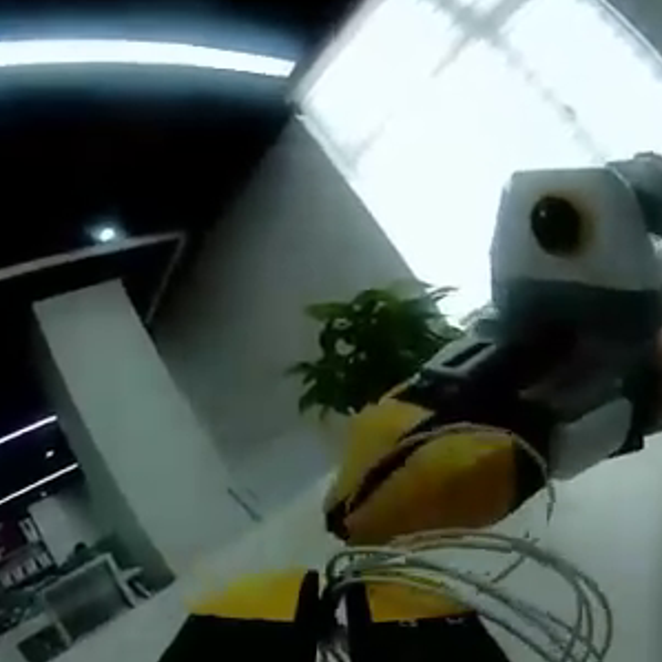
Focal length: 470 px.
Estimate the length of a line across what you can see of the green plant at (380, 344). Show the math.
Physical size: about 34.4 cm
Endpoints: (289, 371), (448, 325)
Apparent size = sqrt((448 - 289)^2 + (371 - 325)^2) = 166 px
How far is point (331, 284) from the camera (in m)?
2.74
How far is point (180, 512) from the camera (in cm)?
267.2
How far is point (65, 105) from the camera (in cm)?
181.3
